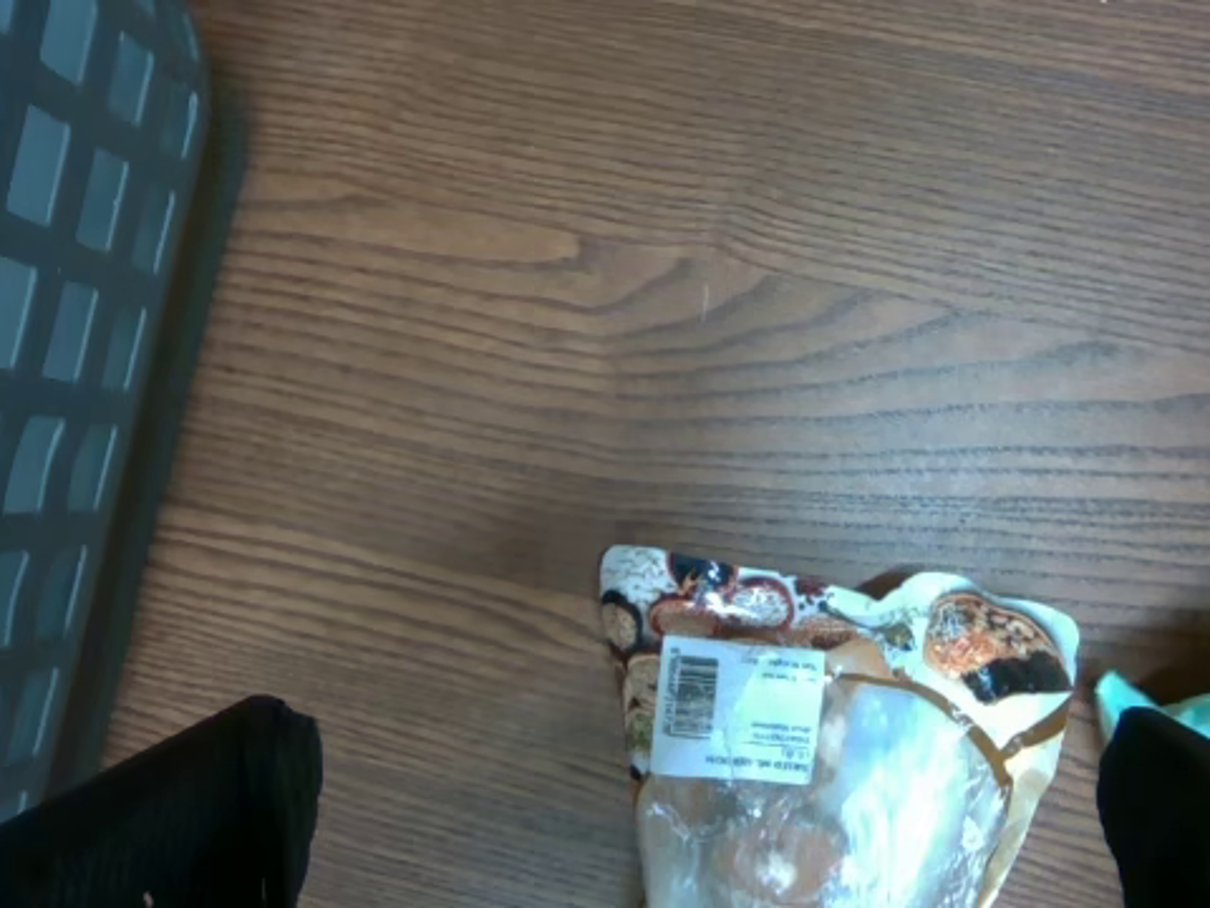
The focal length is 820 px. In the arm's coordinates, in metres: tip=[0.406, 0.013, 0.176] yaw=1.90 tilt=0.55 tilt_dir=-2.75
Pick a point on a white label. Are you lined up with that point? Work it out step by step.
White label: pixel (737, 692)
Where the gripper would land: (716, 613)
Offset right in the picture ≈ 0.006 m
Offset up in the picture ≈ -0.022 m
Picture right, in the arm's axes = (cos(yaw), sin(yaw)) = (cos(1.90), sin(1.90)) = (-0.323, 0.946)
Picture up, in the arm's axes = (-sin(yaw), cos(yaw)) = (-0.946, -0.323)
Move = offset right × picture right + offset up × picture up = 0.006 × (-0.323, 0.946) + (-0.022) × (-0.946, -0.323) = (0.019, 0.013) m
Target = tip + move = (0.406, 0.013) + (0.019, 0.013) = (0.425, 0.026) m
Distance to move = √(0.019² + 0.013²) = 0.023 m
Lined up (within 0.02 m)? 0.023 ≥ 0.02, so no
